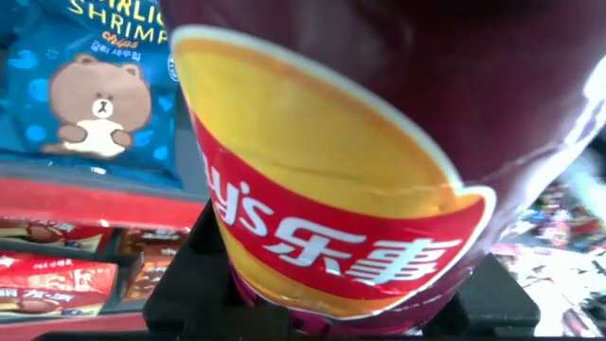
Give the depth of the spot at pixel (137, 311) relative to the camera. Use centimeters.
60.6 centimeters from the camera.

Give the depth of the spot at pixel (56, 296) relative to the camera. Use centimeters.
48.3 centimeters from the camera.

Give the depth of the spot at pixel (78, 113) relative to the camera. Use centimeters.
27.8 centimeters from the camera.

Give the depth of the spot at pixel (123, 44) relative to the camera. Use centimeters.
29.0 centimeters from the camera.

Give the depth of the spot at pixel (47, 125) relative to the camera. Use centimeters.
27.3 centimeters from the camera.

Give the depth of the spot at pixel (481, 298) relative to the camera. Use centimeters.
7.4 centimeters from the camera.

